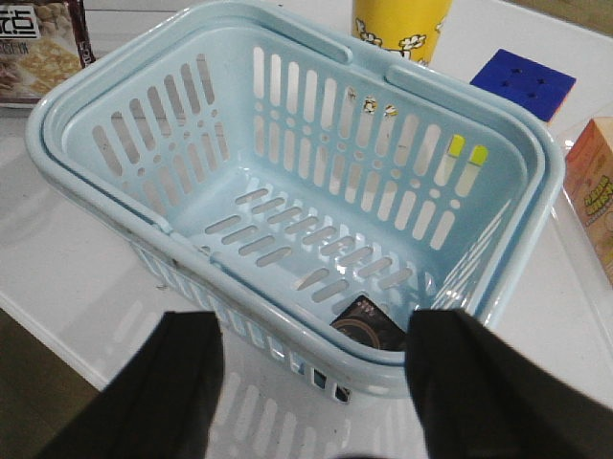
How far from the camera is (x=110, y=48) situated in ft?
2.173

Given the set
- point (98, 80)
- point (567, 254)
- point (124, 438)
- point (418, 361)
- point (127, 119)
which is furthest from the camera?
point (567, 254)

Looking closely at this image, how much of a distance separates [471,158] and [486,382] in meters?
0.297

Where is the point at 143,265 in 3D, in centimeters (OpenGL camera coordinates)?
(-15.6, -4.6, -46.0)

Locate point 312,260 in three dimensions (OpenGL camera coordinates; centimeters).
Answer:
(0.9, -4.1, -46.1)

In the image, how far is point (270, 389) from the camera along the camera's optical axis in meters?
0.394

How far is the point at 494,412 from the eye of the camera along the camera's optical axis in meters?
0.080

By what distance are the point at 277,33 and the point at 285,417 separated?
0.316 meters

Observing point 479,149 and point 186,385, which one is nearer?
point 186,385

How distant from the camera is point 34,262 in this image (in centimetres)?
45.8

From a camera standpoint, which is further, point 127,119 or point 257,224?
point 257,224

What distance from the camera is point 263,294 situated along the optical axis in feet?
0.791

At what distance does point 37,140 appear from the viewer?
29.7 centimetres

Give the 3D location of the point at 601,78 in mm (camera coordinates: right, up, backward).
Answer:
(407, 191, -651)

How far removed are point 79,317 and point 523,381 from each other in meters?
0.424

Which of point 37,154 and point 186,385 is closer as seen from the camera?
point 186,385

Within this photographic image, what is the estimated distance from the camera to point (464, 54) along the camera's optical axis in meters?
0.679

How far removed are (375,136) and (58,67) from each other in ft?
1.244

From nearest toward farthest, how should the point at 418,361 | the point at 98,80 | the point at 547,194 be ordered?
the point at 418,361 < the point at 547,194 < the point at 98,80

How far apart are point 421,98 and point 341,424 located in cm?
26.3

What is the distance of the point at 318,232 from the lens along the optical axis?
48.1 cm

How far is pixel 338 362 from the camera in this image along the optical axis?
0.221 m

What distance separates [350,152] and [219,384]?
1.117ft
